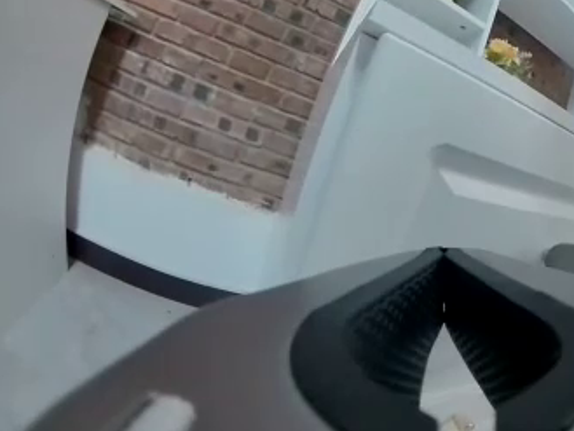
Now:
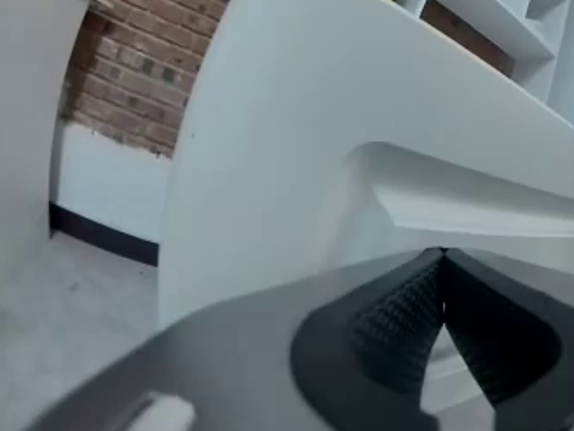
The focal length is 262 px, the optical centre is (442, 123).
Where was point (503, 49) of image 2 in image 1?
[563, 58]
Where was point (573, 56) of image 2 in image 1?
out of view
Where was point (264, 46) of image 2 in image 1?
moved
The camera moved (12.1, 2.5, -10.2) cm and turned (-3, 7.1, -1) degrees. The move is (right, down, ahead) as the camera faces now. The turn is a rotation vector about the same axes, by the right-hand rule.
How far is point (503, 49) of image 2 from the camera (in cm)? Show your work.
Same point in image 1: (563, 58)
Lens distortion: too large to triangulate
Depth by eye ≈ 129.4 cm
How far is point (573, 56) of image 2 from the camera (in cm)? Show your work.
Same point in image 1: out of view, so can't triangulate
Depth by eye ≈ 145.8 cm
